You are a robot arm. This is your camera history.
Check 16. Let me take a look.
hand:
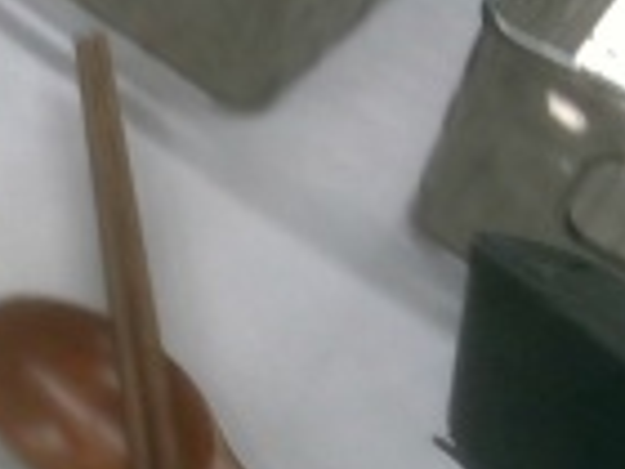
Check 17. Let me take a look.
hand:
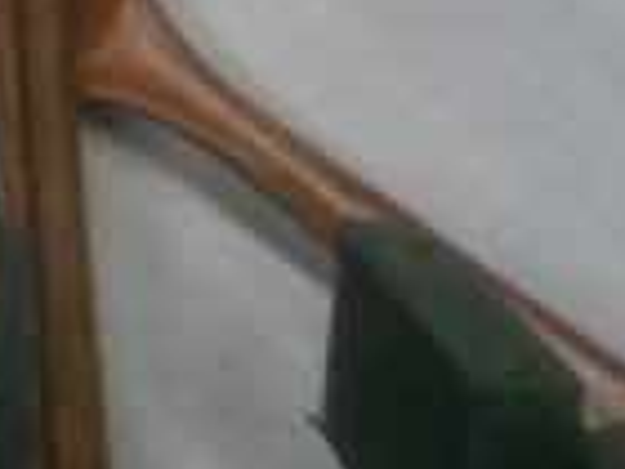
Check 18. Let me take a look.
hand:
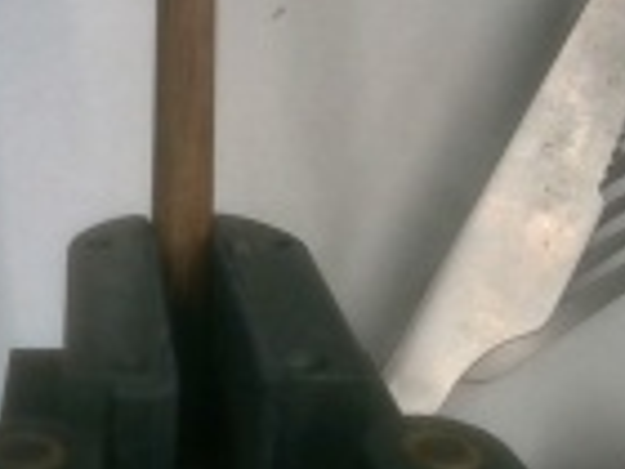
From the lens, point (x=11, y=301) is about 164 mm away.
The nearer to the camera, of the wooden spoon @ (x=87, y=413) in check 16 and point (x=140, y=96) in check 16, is the wooden spoon @ (x=87, y=413) in check 16.
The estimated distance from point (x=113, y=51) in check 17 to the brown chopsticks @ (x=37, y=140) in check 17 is 16 mm.
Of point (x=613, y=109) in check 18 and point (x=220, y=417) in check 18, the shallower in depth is point (x=220, y=417) in check 18.
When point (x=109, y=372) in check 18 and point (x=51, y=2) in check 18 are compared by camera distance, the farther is point (x=51, y=2) in check 18.
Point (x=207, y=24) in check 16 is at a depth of 267 mm.
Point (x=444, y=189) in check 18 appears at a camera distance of 194 mm.
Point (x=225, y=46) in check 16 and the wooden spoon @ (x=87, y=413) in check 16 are 111 mm apart.
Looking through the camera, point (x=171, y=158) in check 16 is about 276 mm away.
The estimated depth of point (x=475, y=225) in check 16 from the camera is 259 mm.
